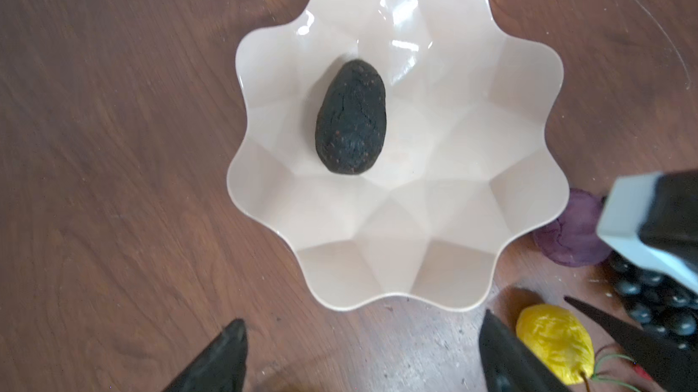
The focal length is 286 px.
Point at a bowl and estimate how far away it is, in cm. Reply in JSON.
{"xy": [471, 149], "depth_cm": 23.7}
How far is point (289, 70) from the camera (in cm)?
23.6
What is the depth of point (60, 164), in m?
0.253
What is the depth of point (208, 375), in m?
0.070
